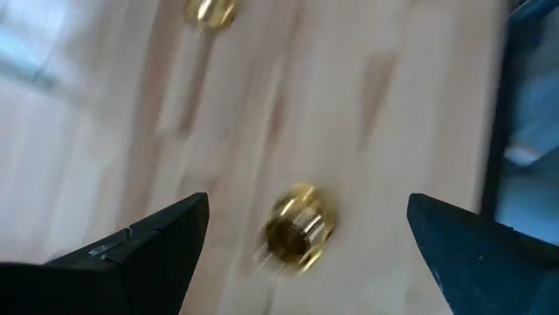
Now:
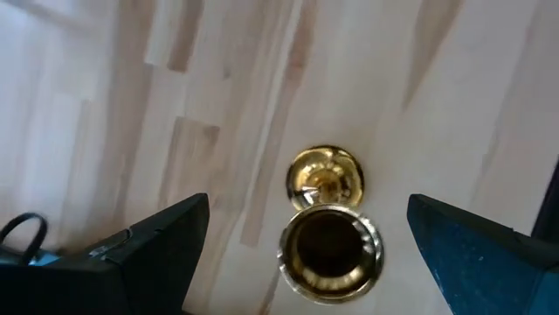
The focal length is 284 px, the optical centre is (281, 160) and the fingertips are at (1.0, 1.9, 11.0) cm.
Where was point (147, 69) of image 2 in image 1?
[158, 137]
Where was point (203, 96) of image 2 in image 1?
[204, 154]
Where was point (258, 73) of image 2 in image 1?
[246, 135]
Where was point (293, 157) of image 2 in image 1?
[278, 196]
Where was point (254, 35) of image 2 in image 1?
[242, 105]
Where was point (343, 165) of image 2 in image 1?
[318, 201]
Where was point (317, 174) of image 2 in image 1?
[298, 208]
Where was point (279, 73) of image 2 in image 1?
[261, 136]
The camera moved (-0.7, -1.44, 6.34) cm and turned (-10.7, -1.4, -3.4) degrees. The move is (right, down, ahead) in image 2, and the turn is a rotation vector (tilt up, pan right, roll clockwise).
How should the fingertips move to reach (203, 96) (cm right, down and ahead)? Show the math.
In image 1: (204, 154)
Lens distortion: small
With the camera's turn undone = (204, 154) rotated by (10.7, 1.4, 3.4) degrees = (212, 96)
Disparity in x = 212 − 203 = 9 px, too small to triangulate
Depth by eye ≈ 25.9 cm
Right of the camera = (x − centre x) × depth ÷ focal length = (203 − 281) × 25.9 ÷ 284 = -7.1 cm
Down from the camera = (y − centre y) × depth ÷ focal length = (96 − 160) × 25.9 ÷ 284 = -5.8 cm
Offset = (right, down, depth) − fingertips = (-7.1, -5.8, 25.9) − (1.0, 1.9, 11.0) = (-8.1, -7.7, 14.9) cm
Would closing now pinch that exact spot? no
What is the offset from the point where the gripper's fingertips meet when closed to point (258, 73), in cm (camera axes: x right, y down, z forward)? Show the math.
In image 1: (246, 135)
Lens distortion: small
With the camera's turn undone = (246, 135) rotated by (10.7, 1.4, 3.4) degrees = (255, 78)
Disparity in y = 78 − 73 = 5 px, too small to triangulate
Depth by eye ≈ 25.2 cm
Right of the camera = (x − centre x) × depth ÷ focal length = (258 − 281) × 25.2 ÷ 284 = -2.0 cm
Down from the camera = (y − centre y) × depth ÷ focal length = (73 − 160) × 25.2 ÷ 284 = -7.7 cm
Offset = (right, down, depth) − fingertips = (-2.0, -7.7, 25.2) − (1.0, 1.9, 11.0) = (-3.0, -9.6, 14.2) cm
Would closing now pinch that exact spot? no
